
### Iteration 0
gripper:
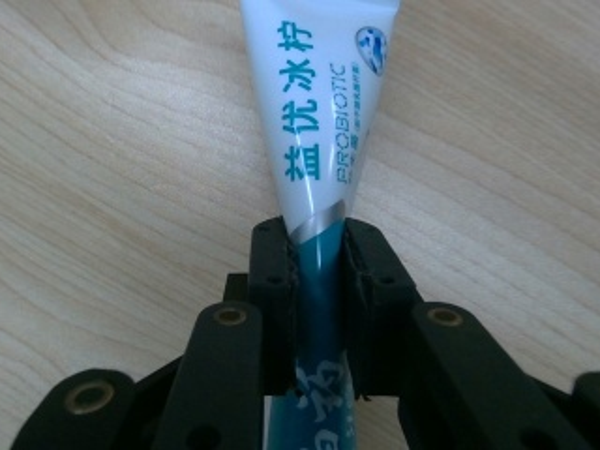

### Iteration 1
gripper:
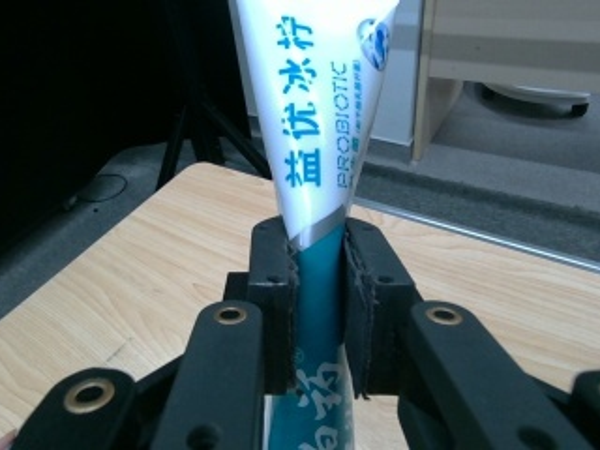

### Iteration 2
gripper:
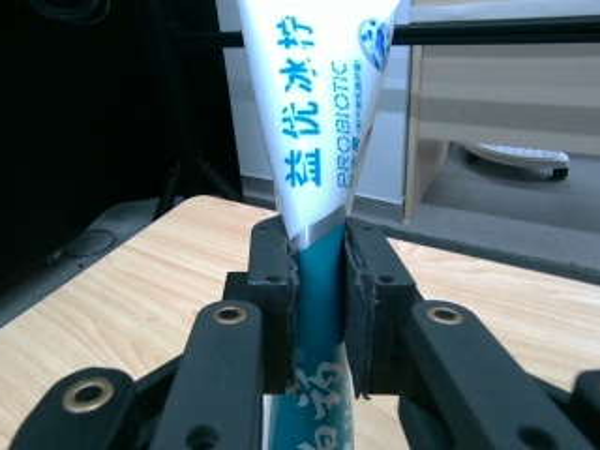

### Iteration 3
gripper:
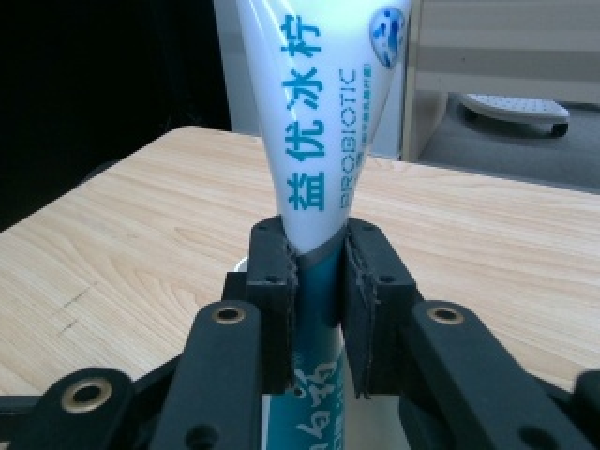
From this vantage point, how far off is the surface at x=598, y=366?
0.228m

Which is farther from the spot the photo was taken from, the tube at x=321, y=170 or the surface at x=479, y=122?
the surface at x=479, y=122

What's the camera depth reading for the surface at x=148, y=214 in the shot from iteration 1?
0.512m

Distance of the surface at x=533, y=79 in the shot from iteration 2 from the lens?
1.129m

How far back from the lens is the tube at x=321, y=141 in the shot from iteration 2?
0.090m

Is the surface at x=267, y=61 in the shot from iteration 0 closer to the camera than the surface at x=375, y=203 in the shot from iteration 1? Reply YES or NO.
YES

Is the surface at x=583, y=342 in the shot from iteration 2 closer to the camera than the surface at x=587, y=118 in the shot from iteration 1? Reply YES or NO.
YES

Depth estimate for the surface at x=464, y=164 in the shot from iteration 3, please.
1.534m

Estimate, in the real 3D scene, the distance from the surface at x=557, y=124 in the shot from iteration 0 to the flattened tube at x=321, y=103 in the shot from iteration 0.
0.092m

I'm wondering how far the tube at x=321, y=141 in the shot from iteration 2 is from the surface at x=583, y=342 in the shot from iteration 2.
0.326m

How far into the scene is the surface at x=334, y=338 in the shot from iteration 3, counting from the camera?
0.093m

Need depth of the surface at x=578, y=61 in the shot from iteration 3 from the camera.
1.086m

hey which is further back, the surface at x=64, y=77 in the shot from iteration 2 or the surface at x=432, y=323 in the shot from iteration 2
the surface at x=64, y=77 in the shot from iteration 2

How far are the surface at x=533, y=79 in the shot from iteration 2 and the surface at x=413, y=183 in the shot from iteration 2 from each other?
0.469m

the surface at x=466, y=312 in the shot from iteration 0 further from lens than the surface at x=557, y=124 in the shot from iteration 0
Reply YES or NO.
NO

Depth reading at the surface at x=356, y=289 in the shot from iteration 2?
0.084m

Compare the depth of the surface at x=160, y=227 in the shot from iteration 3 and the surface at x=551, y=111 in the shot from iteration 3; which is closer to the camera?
the surface at x=160, y=227 in the shot from iteration 3

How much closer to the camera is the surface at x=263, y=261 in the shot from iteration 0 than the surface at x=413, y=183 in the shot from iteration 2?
1.372m

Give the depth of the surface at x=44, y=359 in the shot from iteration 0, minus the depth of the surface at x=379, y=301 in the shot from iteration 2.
0.053m

